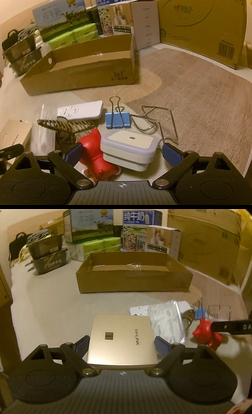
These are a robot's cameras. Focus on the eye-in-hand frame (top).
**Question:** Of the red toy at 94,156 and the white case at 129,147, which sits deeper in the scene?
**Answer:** the red toy

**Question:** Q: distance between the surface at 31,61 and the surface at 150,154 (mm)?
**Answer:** approx. 711 millimeters

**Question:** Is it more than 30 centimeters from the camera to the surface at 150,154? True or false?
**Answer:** false

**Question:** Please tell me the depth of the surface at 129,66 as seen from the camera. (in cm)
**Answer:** approx. 27.4 centimeters

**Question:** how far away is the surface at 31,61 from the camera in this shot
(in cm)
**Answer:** approx. 53.9 centimeters

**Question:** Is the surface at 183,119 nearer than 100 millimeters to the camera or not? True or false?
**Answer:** false

